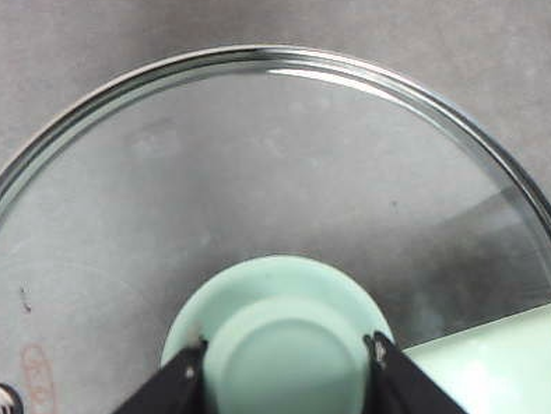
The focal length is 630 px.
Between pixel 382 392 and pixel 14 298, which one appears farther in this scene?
pixel 14 298

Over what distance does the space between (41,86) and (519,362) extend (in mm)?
327

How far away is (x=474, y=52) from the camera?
0.425 m

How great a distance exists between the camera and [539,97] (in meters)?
0.418

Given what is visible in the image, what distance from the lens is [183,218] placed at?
17.2cm

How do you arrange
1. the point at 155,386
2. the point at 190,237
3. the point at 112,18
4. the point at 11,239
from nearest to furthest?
the point at 155,386
the point at 11,239
the point at 190,237
the point at 112,18

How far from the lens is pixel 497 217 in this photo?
0.158m

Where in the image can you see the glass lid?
(251, 218)

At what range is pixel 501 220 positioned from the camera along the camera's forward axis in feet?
0.517

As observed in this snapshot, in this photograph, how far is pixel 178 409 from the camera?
0.095m

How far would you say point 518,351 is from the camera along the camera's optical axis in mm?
294

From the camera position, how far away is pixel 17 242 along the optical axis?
152mm

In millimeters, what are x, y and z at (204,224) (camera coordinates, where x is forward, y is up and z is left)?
(174, -5, 19)

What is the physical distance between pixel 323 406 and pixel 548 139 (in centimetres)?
36.1

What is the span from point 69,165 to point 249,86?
48mm

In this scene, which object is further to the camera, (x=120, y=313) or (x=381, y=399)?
(x=120, y=313)

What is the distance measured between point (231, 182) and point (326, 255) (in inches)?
8.58

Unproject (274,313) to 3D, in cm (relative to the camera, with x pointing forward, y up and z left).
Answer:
(10.7, -1.8, 0.0)
